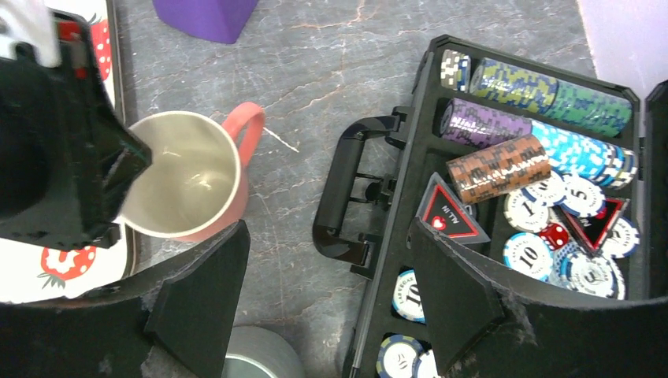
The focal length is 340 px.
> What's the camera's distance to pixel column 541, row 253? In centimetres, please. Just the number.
27.0
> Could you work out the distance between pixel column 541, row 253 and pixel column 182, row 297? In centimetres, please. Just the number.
27.8
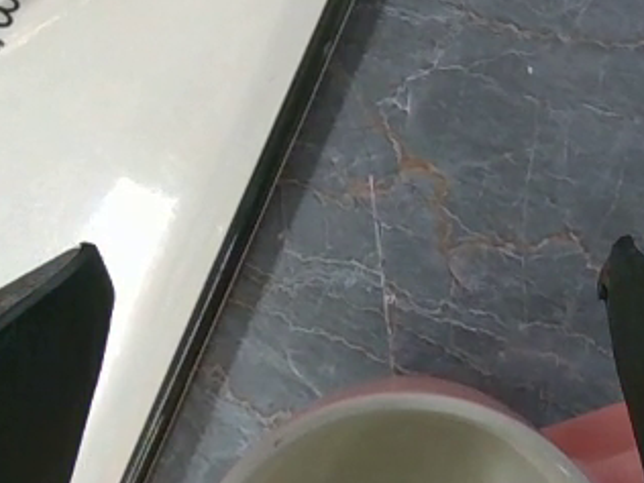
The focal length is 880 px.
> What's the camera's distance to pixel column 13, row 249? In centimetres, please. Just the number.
26.8
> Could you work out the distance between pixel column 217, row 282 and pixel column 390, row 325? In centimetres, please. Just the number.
5.2
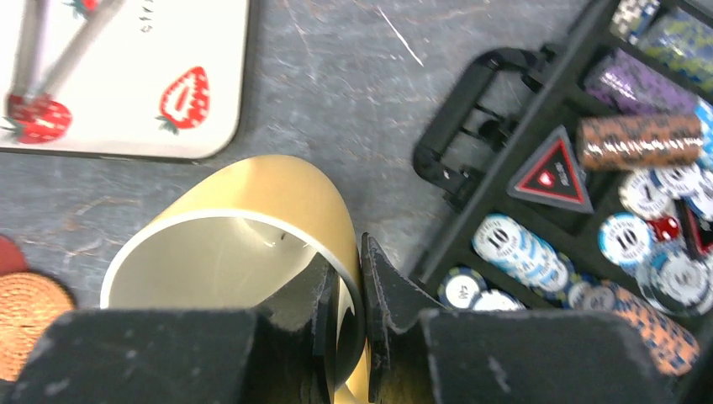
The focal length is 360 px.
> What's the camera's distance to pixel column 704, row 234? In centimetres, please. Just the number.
27.5
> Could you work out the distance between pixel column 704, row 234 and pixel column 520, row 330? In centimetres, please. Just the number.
34.9
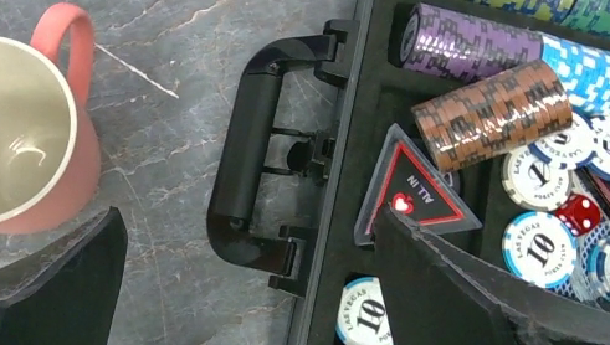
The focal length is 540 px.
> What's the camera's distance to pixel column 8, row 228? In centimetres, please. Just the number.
22.9
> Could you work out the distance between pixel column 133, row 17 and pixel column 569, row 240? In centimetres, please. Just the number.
28.6
